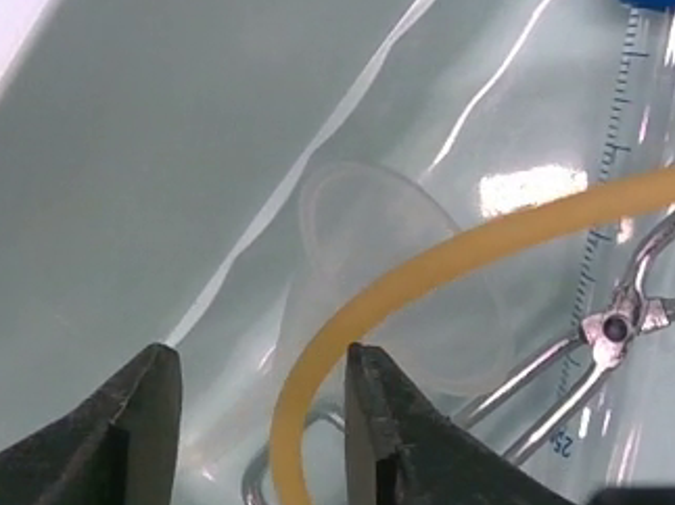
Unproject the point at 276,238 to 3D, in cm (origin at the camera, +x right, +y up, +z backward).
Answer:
(-1.5, 0.3, -22.0)

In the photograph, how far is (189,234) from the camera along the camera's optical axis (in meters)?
0.182

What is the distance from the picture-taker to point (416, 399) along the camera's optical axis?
113 mm

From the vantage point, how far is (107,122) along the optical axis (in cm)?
13.2

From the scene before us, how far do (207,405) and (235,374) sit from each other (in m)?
0.013

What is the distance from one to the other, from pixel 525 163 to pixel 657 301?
0.158 feet

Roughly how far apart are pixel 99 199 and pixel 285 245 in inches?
3.33

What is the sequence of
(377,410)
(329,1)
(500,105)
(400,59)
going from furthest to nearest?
1. (500,105)
2. (400,59)
3. (329,1)
4. (377,410)

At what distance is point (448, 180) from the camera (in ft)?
0.760

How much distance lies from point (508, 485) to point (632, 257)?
129 mm

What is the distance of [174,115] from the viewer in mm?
146

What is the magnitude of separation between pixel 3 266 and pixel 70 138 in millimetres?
24

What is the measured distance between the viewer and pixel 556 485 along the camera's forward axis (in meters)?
0.225

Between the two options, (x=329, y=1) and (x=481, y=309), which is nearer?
(x=329, y=1)

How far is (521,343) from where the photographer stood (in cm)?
22.4

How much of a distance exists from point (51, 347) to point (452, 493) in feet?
0.348

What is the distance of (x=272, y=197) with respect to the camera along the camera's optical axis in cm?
20.5

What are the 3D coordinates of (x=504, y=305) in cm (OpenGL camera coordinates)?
(4.1, -1.3, -22.5)

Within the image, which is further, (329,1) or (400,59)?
(400,59)

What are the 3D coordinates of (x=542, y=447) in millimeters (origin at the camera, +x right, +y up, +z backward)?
(49, -47, -221)

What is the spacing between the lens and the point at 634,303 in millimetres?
200

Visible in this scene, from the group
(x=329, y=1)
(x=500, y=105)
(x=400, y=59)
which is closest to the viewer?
(x=329, y=1)

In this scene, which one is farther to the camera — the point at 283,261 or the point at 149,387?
the point at 283,261
